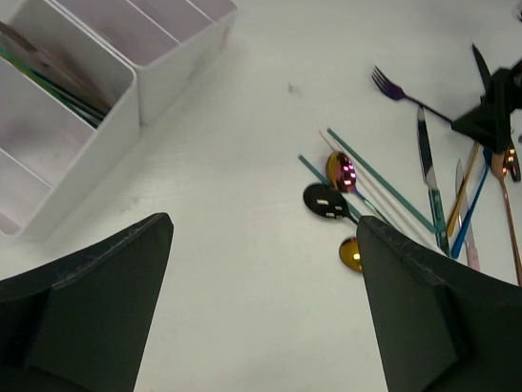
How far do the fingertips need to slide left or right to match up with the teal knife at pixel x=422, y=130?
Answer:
That's 196 mm to the right.
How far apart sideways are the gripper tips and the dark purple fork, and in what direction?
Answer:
Estimate: 144 mm to the right.
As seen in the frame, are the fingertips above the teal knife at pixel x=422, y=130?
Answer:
No.
